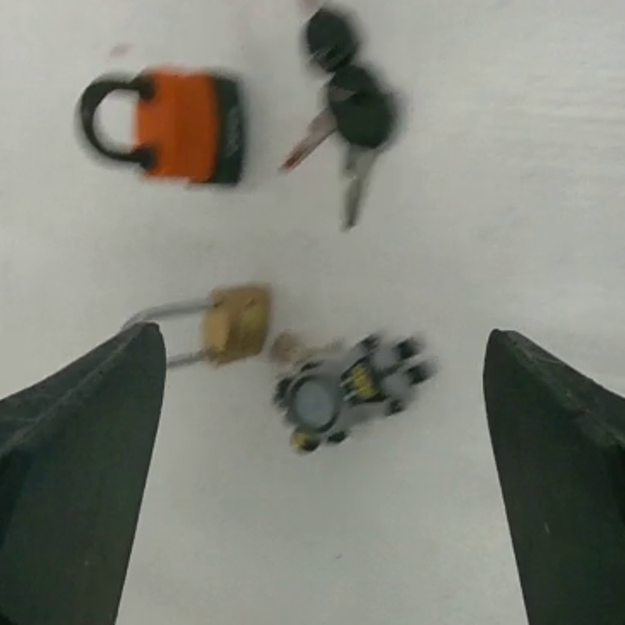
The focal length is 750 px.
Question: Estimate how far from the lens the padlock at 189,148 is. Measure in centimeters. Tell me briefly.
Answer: Looking through the camera, the padlock at 189,148 is about 28.4 cm away.

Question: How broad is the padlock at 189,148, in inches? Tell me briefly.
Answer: The estimated width of the padlock at 189,148 is 1.6 in.

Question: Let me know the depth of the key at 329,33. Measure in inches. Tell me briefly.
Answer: Measured from the camera, the key at 329,33 is 10.8 in away.

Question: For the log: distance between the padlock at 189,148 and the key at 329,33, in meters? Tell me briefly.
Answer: Measured point to point, the padlock at 189,148 and the key at 329,33 are 0.068 m apart.

